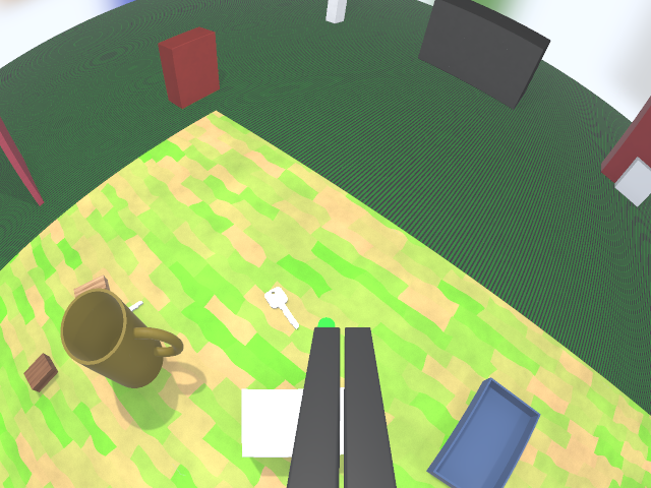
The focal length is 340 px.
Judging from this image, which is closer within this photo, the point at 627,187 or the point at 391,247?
the point at 391,247

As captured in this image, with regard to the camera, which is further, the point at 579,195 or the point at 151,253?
the point at 579,195

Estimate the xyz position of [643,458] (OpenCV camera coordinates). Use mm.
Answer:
(450, 309, 267)

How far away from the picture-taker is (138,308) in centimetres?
34.7

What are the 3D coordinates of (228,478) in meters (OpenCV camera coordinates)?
(-0.094, 0.220, 0.262)

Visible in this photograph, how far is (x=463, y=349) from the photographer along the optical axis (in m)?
0.358

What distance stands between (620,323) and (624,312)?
0.087 meters

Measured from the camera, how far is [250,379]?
321mm

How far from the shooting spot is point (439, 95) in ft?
6.974

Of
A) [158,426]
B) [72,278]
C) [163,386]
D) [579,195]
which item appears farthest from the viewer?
[579,195]

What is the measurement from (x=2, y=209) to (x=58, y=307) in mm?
1710

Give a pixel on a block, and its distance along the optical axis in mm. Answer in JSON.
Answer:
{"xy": [93, 284], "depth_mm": 341}

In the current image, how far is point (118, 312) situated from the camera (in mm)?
293

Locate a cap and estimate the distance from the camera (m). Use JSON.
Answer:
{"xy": [326, 322], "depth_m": 0.349}

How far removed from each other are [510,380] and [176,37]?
2041 millimetres

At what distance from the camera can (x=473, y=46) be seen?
2070 mm

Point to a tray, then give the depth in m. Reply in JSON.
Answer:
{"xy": [486, 440], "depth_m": 0.296}

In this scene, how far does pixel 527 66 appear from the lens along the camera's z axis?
6.223ft

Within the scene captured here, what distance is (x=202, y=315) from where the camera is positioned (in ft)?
1.158

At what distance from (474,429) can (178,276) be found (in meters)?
0.372

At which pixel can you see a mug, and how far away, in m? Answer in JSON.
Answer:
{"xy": [102, 331], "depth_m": 0.295}

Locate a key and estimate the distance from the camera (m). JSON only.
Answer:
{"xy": [280, 303], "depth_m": 0.368}
